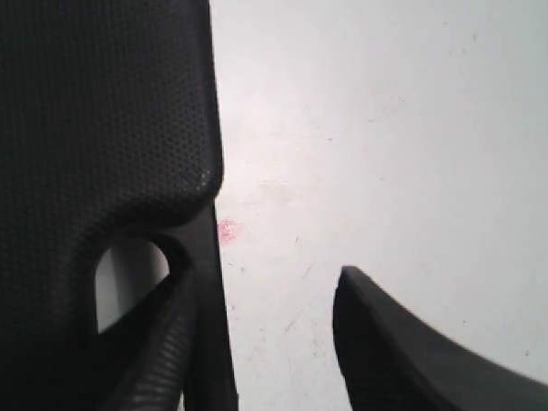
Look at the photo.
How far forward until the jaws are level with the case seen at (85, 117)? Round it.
Approx. 1 centimeter

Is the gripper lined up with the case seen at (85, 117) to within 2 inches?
No

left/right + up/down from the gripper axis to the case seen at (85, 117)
Left: 1.8 inches / up: 2.0 inches

